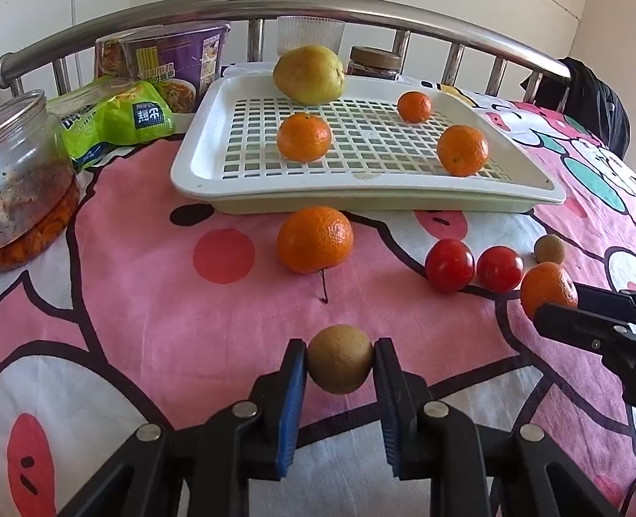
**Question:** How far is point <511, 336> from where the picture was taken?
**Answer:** 6.2 inches

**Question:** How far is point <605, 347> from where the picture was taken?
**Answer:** 3.8 inches

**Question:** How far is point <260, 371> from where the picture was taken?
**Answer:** 5.3 inches

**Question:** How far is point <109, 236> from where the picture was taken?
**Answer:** 7.1 inches

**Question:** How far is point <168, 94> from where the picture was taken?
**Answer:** 11.3 inches

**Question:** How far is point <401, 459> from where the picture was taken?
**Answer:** 2.5 inches

